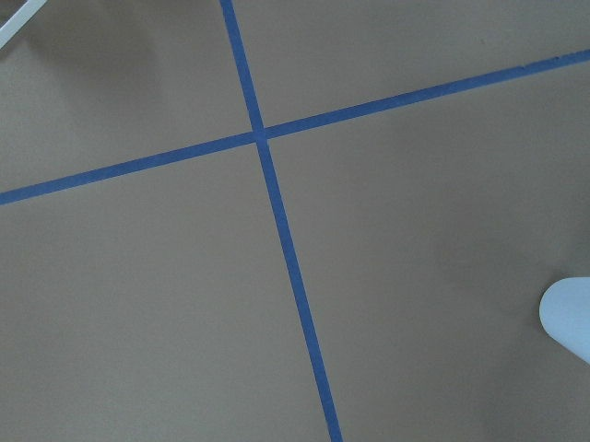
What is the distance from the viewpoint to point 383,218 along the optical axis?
0.36m

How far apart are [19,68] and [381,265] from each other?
348 mm

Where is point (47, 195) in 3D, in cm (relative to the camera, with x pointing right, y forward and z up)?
(-20.9, 36.0, 2.3)

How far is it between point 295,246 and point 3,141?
26.2cm

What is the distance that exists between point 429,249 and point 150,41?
0.29 m

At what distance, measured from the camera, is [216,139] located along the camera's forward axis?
1.187 feet

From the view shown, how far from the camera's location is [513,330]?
1.204ft

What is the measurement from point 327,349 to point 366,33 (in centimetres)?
27.0

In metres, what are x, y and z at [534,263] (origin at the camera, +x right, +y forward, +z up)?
(0.204, 0.367, -0.035)

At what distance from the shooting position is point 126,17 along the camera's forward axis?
360 millimetres

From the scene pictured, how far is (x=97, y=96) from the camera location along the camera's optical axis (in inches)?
14.18

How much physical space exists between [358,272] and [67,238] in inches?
9.71

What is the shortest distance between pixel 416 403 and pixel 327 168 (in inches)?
8.48

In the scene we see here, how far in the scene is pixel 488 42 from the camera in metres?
0.36

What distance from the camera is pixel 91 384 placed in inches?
14.27

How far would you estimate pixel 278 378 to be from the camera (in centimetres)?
36.5

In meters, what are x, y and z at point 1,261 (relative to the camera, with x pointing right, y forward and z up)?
(-0.248, 0.360, -0.032)

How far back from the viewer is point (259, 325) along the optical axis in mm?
364
